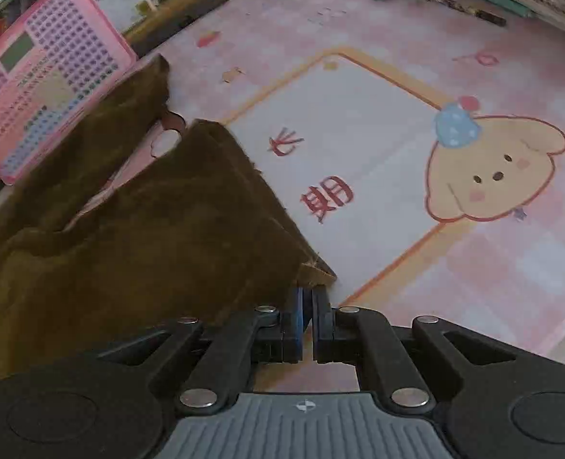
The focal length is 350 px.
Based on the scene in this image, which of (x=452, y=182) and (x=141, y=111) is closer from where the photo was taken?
(x=452, y=182)

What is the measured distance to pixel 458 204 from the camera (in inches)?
6.93

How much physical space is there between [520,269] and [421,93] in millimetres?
142

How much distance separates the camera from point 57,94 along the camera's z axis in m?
0.467

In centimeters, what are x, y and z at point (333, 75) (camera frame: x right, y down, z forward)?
(4.1, -12.5, 27.4)

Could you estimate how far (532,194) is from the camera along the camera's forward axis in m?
0.159

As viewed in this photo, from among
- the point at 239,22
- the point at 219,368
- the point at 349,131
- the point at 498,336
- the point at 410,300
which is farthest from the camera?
the point at 239,22

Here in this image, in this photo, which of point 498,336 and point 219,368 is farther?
point 498,336

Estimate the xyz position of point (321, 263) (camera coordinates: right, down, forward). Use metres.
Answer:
(0.020, 0.017, 0.181)

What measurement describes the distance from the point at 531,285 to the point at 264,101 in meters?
0.244

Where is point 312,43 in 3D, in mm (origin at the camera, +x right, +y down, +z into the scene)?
(27, -179, 316)

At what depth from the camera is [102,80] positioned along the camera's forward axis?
1.582ft

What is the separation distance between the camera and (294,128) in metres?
0.258

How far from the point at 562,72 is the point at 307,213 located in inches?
8.46

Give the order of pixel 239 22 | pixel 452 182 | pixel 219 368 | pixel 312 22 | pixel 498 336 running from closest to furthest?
pixel 219 368 < pixel 498 336 < pixel 452 182 < pixel 312 22 < pixel 239 22

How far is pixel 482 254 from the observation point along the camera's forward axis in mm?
158

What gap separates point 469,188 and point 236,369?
0.537 ft

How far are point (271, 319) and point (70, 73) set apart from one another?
563 mm

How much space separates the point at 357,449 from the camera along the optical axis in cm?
4.6

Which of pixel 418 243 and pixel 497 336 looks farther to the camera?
pixel 418 243

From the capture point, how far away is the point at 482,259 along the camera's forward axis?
156 millimetres

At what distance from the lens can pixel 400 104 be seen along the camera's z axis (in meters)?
0.228

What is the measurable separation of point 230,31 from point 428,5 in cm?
25.1
